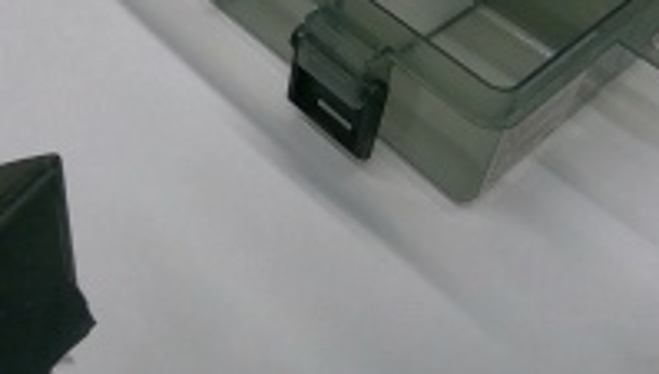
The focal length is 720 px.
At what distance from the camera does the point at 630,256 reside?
168 mm

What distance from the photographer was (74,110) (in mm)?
184

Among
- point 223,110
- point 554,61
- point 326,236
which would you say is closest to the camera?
point 554,61

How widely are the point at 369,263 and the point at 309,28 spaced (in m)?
0.055

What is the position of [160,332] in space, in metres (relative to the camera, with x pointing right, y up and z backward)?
(-0.034, -0.030, -0.151)

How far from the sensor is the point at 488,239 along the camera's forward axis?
0.554 feet

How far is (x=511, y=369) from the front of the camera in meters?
0.150

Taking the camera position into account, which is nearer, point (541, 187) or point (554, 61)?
point (554, 61)

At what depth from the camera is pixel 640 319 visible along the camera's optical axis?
0.159 meters

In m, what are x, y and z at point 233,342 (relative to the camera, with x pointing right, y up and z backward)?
(-0.019, -0.032, -0.151)

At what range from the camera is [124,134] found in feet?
0.594

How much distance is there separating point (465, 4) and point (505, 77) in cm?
2.8

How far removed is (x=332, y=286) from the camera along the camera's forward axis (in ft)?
0.524

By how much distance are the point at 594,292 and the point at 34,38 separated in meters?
0.160

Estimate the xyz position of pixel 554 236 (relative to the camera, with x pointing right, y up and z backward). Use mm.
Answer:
(53, -12, -170)

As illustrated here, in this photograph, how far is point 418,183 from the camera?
177 mm

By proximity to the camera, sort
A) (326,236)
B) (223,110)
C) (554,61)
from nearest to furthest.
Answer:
1. (554,61)
2. (326,236)
3. (223,110)

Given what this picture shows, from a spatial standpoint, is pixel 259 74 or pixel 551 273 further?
pixel 259 74

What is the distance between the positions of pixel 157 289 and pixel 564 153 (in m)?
0.106

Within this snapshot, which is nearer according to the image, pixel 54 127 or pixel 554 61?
pixel 554 61

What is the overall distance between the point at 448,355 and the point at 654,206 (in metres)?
0.069

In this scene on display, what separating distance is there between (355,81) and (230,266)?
0.049 meters

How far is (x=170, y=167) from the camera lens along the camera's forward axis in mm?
176
